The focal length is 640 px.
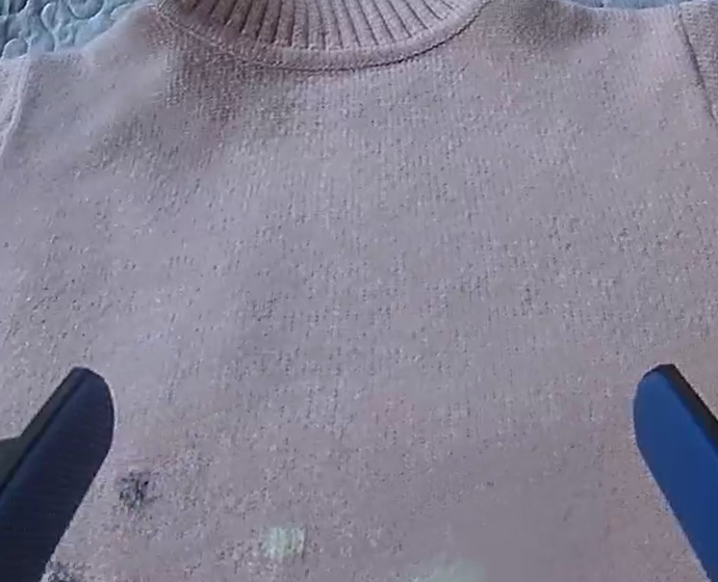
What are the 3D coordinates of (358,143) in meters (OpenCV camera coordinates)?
(0.000, -0.062, 0.264)

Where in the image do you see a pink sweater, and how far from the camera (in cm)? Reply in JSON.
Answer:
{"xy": [375, 245], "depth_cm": 24.0}

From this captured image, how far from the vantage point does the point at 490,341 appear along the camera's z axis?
0.22m

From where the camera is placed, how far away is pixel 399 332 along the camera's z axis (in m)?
0.22

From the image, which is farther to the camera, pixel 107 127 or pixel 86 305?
pixel 107 127

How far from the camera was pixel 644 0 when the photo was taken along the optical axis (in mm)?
284

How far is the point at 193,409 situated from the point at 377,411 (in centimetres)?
6.4

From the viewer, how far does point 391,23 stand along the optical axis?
0.29 metres

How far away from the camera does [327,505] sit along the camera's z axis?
0.20m

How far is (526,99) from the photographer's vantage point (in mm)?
262

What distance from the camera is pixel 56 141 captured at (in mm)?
274

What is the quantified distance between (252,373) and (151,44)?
16.2 centimetres

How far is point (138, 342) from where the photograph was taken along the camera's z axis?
0.23 metres

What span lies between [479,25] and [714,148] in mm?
121

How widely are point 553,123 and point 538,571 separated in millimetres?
178

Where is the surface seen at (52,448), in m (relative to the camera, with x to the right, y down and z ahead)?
(-0.049, 0.027, 0.093)

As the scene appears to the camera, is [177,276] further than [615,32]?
No

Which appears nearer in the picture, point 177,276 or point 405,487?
point 405,487
